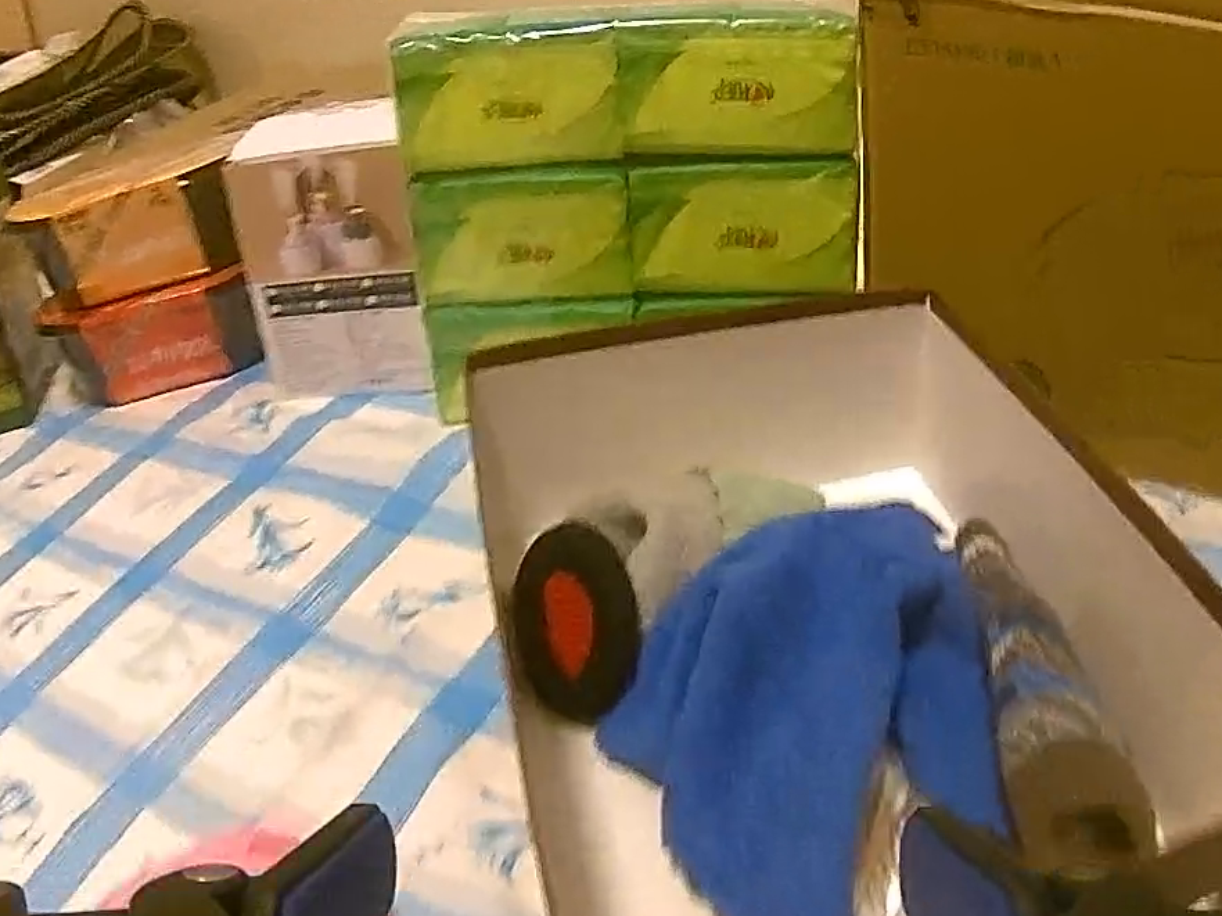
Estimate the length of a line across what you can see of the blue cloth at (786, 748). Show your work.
True span ≈ 14.7 cm
Endpoints: (662, 831), (977, 621)
Apparent span = √((977 - 662)² + (831 - 621)²) = 379 px
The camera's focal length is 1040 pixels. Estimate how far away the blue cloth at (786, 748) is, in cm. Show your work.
Depth = focal length · true span / apparent span = 1040 · 14.7 / 379 = 40.3 cm
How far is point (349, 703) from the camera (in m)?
0.476
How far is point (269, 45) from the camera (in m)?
1.262
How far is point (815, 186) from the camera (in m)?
0.554
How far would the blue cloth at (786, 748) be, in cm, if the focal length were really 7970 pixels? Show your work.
Depth = focal length · true span / apparent span = 7970 · 14.7 / 379 = 309.1 cm
